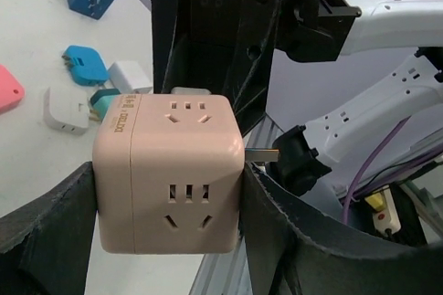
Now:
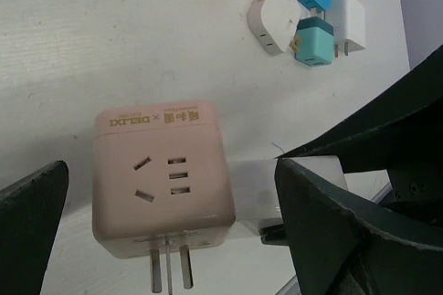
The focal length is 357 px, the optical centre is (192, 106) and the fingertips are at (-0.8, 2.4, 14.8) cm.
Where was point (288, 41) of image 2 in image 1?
[86, 118]
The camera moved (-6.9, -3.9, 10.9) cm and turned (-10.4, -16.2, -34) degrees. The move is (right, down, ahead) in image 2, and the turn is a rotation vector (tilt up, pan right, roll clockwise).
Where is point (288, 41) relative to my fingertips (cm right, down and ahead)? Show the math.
Same point in image 1: (86, 118)
Lens distortion: small
Corrected for the turn = (86, 118) rotated by (10.4, 16.2, 34) degrees = (213, 25)
Disparity in x = 213 - 288 = -75 px
Pixels from centre = 213 - 192 = 21 px
Depth = (focal length * move right - pixels from centre * move ahead) / disparity = (357 * (-6.9) - 21 * 10.9) / (-75) = (-2463.3 - 228.9) / (-75) = -2692.2 / (-75) = 35.9 cm
Right of the camera = (x - centre x) * depth / focal length = (288 - 192) * 35.9 / 357 = 9.7 cm
Down from the camera = (y - centre y) * depth / focal length = (41 - 106) * 35.9 / 357 = -6.5 cm
From the fingertips = (right, down, depth) - fingertips = (9.7, -6.5, 35.9) - (-0.8, 2.4, 14.8) = (10.5, -8.9, 21.1) cm
Between the fingers? no
